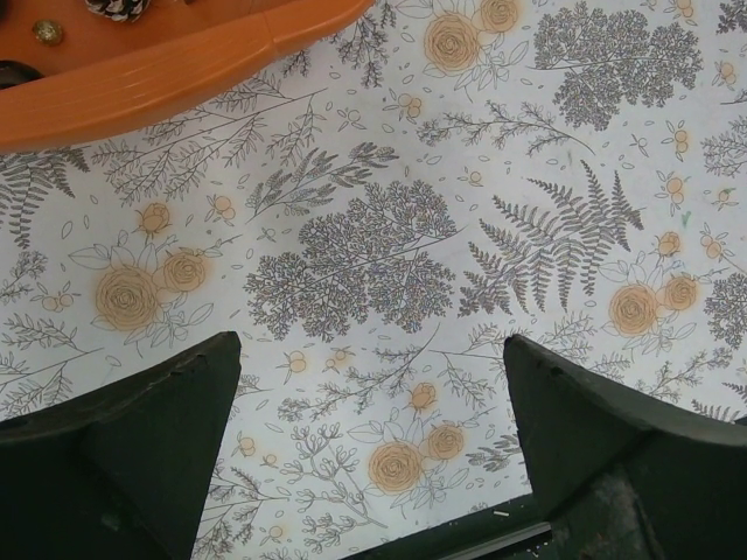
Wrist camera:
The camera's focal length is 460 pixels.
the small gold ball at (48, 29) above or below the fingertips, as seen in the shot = above
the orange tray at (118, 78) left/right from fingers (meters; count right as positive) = -0.11
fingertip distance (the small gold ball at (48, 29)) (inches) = 11
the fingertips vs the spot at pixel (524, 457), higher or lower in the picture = higher
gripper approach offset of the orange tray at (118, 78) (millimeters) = 105
